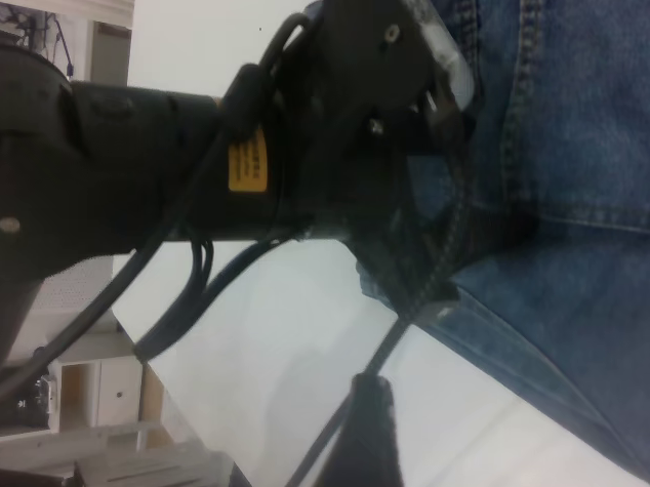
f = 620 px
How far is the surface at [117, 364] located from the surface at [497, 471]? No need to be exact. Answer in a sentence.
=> The distance from the surface at [117, 364] to the surface at [497, 471] is 319 cm.
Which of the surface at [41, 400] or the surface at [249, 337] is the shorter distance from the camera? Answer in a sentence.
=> From the camera's viewpoint, the closer of the surface at [41, 400] and the surface at [249, 337] is the surface at [249, 337].
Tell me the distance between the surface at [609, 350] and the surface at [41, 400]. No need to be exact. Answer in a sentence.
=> In the real scene, the surface at [609, 350] and the surface at [41, 400] are separated by 348 cm, point to point.
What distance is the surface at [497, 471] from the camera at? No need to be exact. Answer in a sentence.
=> Relative to the camera, the surface at [497, 471] sits at a depth of 36 cm.
